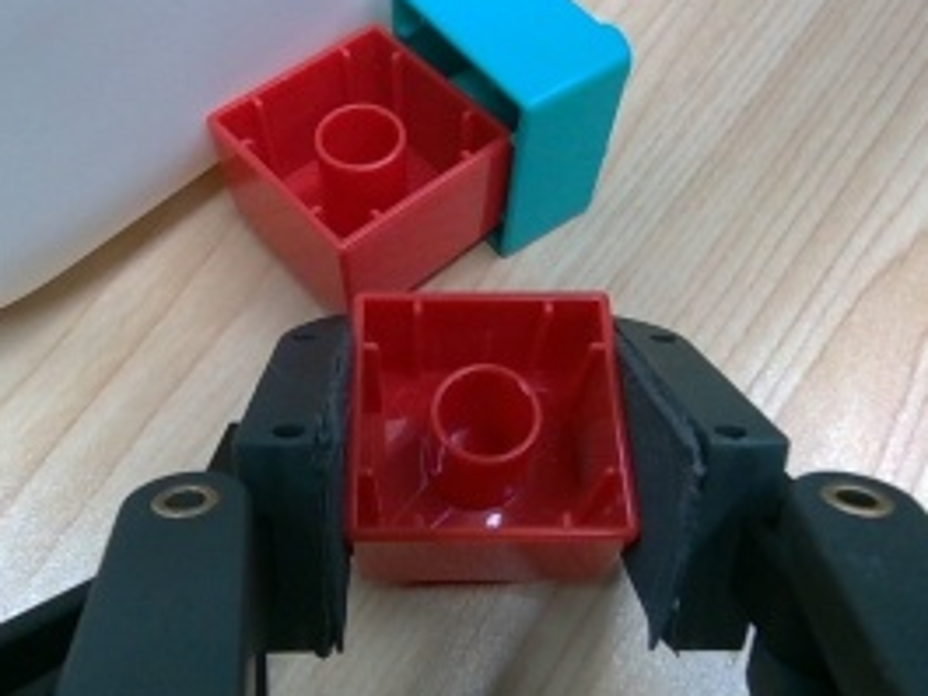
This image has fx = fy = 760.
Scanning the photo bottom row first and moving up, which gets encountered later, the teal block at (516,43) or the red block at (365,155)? the teal block
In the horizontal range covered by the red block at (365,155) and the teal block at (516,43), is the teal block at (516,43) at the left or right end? right
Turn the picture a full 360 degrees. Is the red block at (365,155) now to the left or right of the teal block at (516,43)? left
